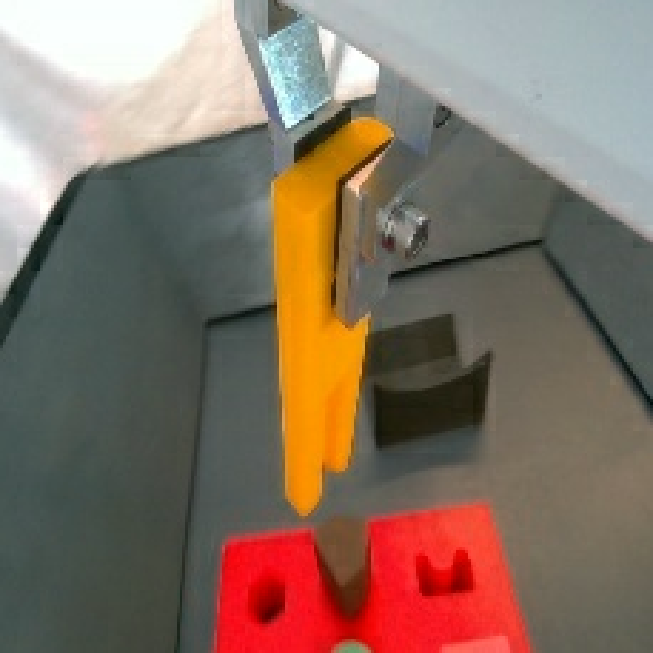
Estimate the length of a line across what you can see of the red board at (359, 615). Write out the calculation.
Real span: about 22.9 cm
Endpoints: (218, 615), (520, 615)
Apparent span = 520 - 218 = 302 px
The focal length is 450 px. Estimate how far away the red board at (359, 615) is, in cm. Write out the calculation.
Distance from the camera = focal length * real span / apparent span = 450 * 22.9 / 302 = 34.1 cm
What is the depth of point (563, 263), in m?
0.602
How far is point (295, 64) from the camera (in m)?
0.112
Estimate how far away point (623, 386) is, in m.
0.482
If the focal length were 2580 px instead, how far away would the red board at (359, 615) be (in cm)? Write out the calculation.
Distance from the camera = focal length * real span / apparent span = 2580 * 22.9 / 302 = 195.6 cm
